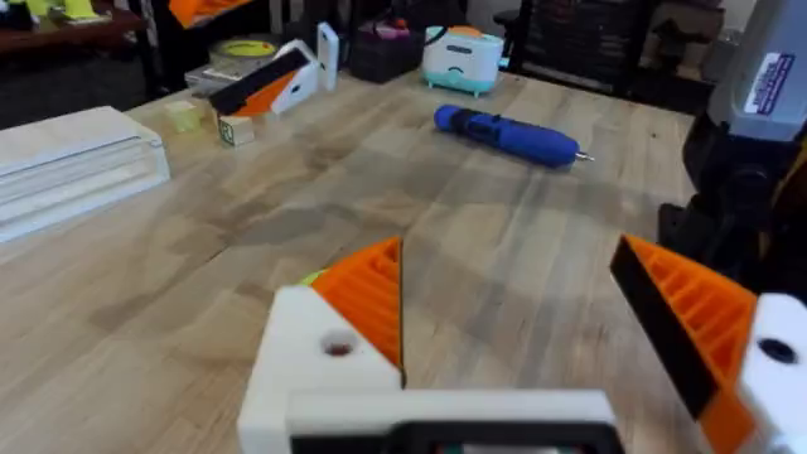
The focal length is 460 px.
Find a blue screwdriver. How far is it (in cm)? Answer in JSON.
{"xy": [542, 145], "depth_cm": 60.2}
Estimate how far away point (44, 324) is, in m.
0.341
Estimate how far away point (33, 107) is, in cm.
241.5
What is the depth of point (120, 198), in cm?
47.4
